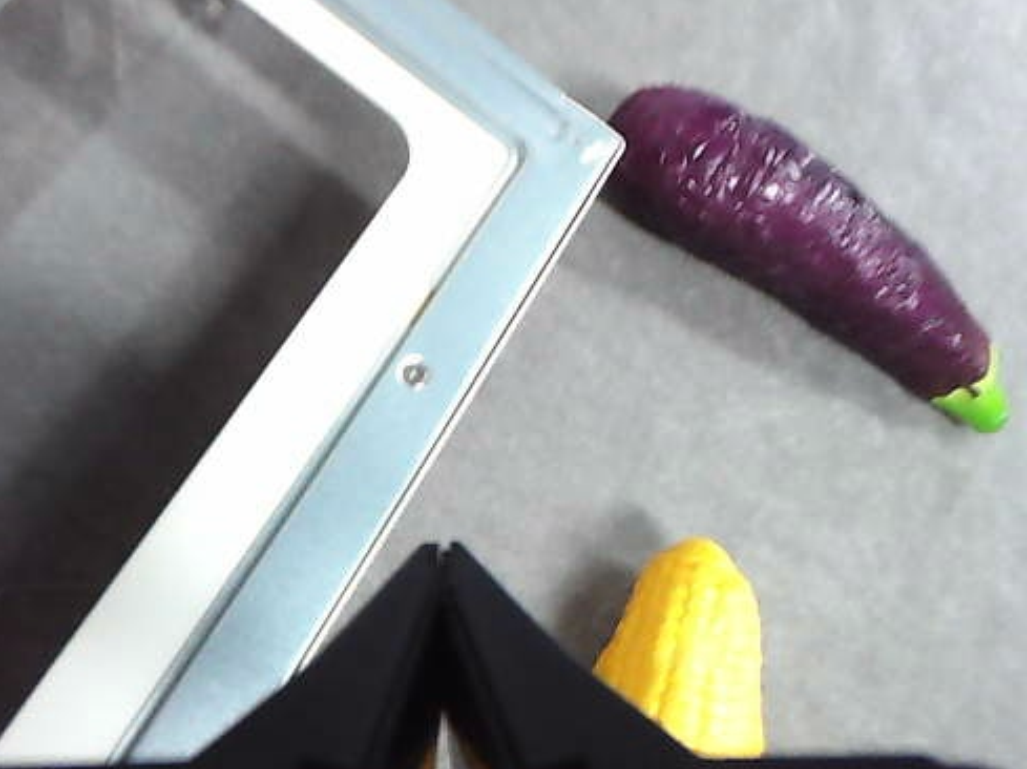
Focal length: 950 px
Taking depth into account, the oven at pixel [383, 448] and the eggplant at pixel [799, 240] are 15.4 cm apart.
To fit around the eggplant, the fingers should spread 4.1 cm.
At full length, the eggplant measures close to 14.7 cm.
